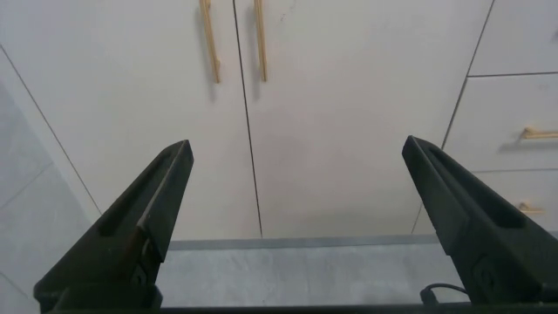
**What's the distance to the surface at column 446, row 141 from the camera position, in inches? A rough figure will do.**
23 inches

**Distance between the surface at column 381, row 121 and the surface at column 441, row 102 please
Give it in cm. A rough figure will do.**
11 centimetres

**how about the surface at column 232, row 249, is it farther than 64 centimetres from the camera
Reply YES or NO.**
YES

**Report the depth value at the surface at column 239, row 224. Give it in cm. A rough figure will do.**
72 centimetres

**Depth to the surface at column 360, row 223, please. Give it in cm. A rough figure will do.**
73 centimetres

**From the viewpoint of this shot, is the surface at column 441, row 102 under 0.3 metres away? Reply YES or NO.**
NO

